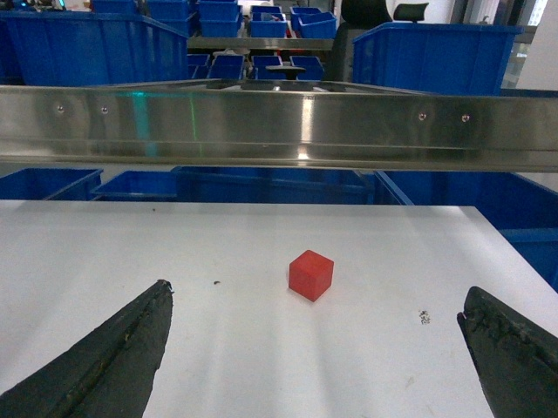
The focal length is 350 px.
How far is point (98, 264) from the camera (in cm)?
41.8
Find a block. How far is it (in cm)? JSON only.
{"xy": [310, 274], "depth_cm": 35.9}
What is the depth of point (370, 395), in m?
0.283
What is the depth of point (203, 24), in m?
1.112
